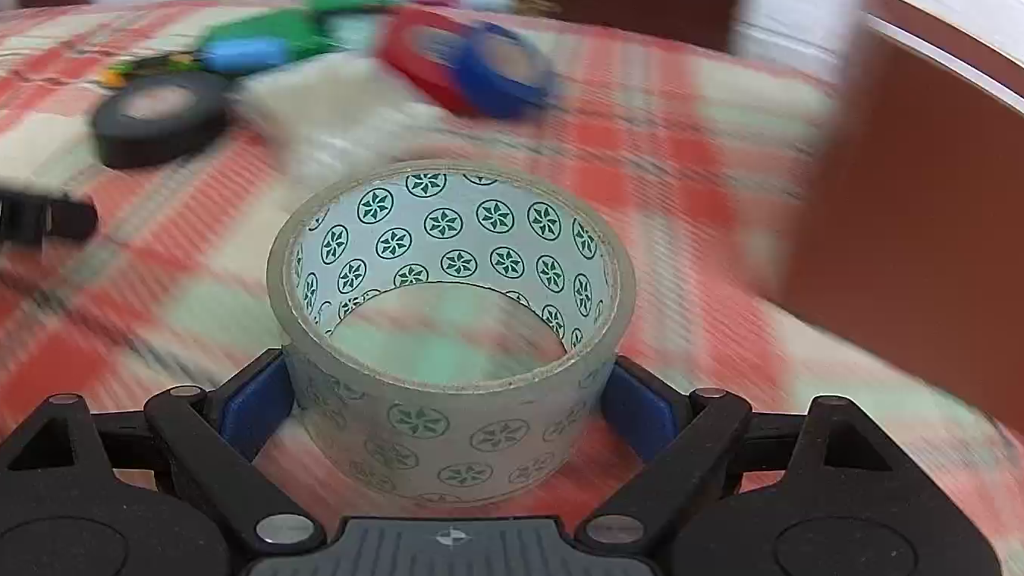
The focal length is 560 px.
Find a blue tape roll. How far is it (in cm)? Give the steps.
Pixel: (492, 89)
Edges: (459, 53), (548, 98)
Size in the image = sqrt((548 - 459)**2 + (98 - 53)**2) = 100 px
Real size ~ 5.2 cm
Depth = focal length * real size / size in the image = 560 * 5.2 / 100 = 29.1 cm
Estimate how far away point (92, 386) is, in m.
0.136
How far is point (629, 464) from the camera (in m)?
0.129
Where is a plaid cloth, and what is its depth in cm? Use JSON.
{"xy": [690, 148], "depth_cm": 27.4}
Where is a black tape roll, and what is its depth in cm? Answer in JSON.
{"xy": [164, 117], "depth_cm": 23.3}
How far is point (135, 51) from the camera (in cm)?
34.4
